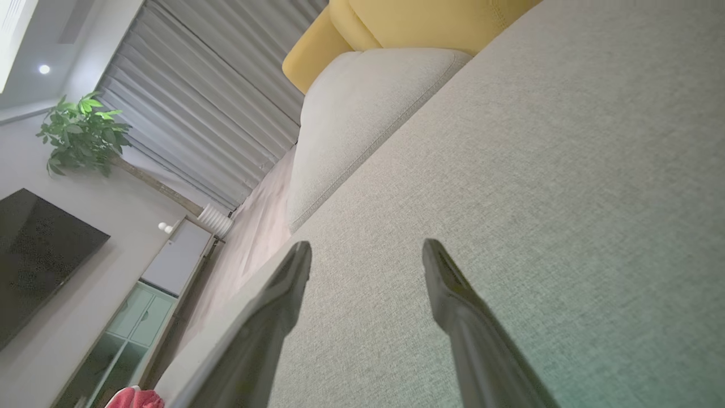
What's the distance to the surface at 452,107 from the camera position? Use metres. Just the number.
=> 0.319
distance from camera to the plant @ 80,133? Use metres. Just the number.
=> 2.567
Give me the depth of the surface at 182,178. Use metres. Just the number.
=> 3.731
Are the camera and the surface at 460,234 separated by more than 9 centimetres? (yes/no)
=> Yes
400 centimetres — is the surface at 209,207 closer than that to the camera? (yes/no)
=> Yes
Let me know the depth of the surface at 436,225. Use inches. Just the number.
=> 8.5
